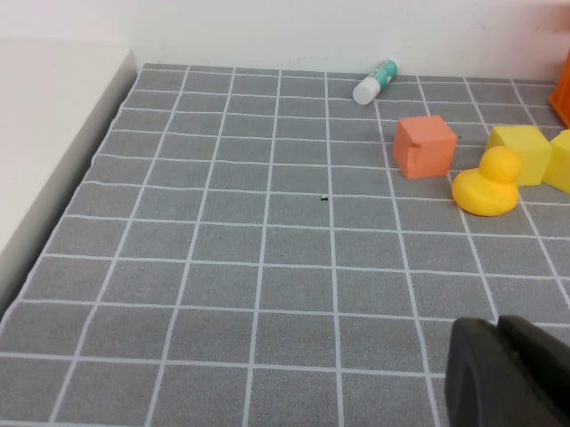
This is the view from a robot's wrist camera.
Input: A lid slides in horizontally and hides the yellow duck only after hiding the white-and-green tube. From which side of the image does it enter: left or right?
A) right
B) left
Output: B) left
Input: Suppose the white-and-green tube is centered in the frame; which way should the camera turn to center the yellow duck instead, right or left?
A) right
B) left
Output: A) right
